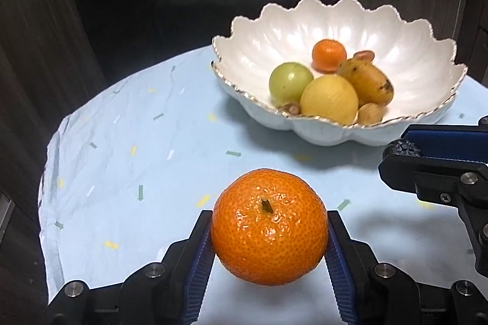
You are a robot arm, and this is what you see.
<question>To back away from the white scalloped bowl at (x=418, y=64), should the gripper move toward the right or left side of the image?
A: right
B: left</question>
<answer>B: left</answer>
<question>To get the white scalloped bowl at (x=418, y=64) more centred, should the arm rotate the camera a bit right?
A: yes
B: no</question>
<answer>A: yes</answer>
